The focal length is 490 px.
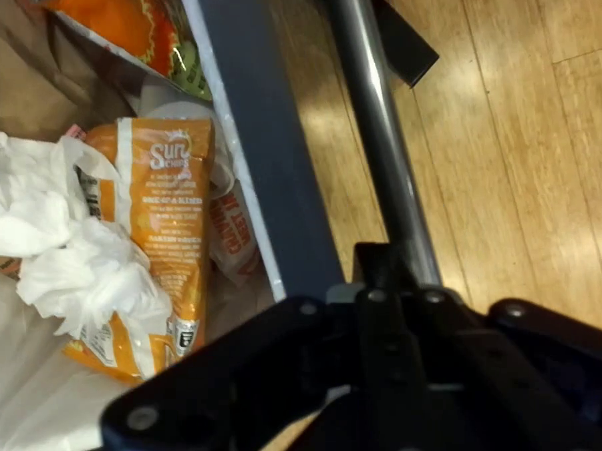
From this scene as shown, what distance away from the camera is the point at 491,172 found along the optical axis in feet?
3.33

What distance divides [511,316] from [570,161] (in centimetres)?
102.4

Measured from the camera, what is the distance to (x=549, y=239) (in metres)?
1.03

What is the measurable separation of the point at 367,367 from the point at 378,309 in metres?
0.03

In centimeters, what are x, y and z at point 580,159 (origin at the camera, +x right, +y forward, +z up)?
(56.2, 100.4, 13.2)

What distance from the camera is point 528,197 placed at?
1.02m

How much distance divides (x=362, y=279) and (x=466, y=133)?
3.076 feet

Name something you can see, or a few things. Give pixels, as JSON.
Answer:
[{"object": "round bar handle", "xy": [382, 116]}]

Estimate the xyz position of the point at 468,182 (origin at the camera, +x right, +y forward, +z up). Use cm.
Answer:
(34.4, 102.0, 8.9)

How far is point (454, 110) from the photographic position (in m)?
1.00

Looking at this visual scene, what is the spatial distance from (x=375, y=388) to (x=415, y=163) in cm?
97.1

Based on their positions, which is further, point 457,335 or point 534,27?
point 534,27

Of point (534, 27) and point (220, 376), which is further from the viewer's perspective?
point (534, 27)

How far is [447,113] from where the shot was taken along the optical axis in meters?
1.00

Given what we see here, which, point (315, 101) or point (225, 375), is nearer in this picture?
point (225, 375)

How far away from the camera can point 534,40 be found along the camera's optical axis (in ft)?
3.19

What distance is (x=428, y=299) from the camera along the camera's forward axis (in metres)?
0.13

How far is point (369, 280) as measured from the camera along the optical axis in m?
0.14
